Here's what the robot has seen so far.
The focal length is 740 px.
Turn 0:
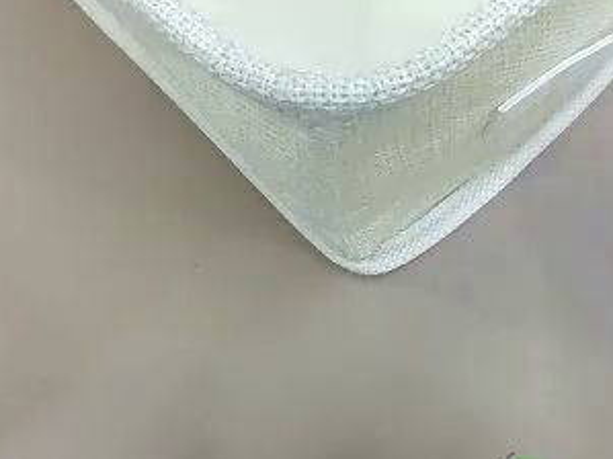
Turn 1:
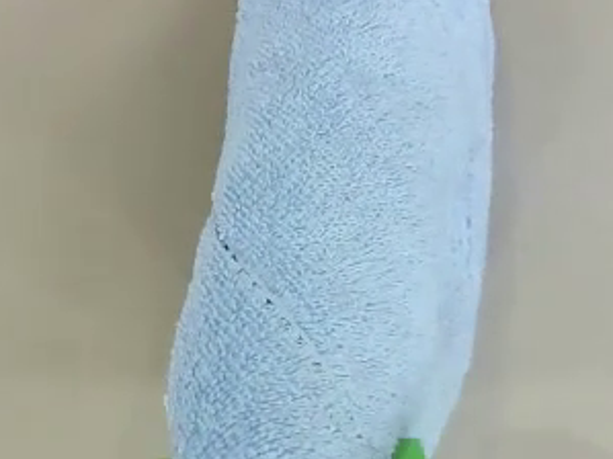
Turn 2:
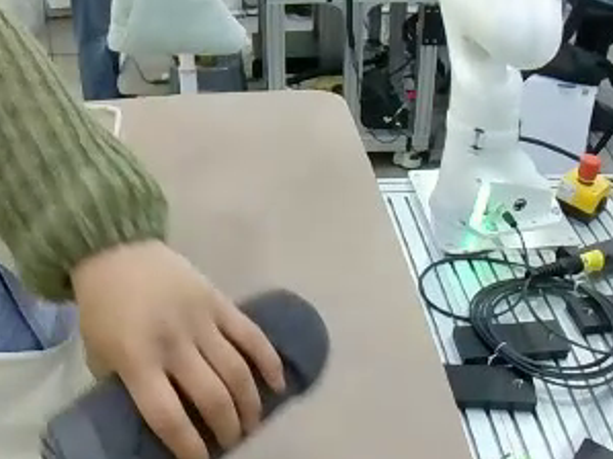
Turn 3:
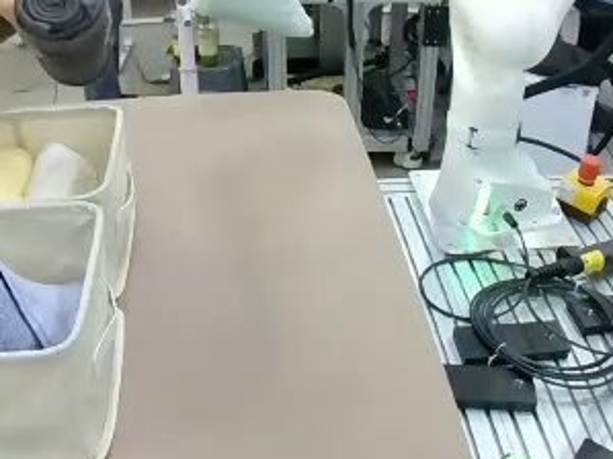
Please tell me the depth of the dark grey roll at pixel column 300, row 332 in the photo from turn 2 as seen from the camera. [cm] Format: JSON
{"result_cm": 49.1}

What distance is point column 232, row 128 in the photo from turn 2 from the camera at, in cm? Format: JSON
{"result_cm": 113.1}

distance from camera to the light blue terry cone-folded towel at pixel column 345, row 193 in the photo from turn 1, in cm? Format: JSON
{"result_cm": 14.6}

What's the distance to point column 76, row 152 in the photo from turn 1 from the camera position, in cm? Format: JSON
{"result_cm": 25.7}

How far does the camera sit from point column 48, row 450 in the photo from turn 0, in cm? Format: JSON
{"result_cm": 24.8}

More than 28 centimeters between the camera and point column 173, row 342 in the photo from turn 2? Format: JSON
{"result": true}

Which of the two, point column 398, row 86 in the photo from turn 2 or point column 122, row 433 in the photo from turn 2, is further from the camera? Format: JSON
{"result": "point column 398, row 86 in the photo from turn 2"}

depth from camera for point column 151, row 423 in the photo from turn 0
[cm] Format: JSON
{"result_cm": 24.6}

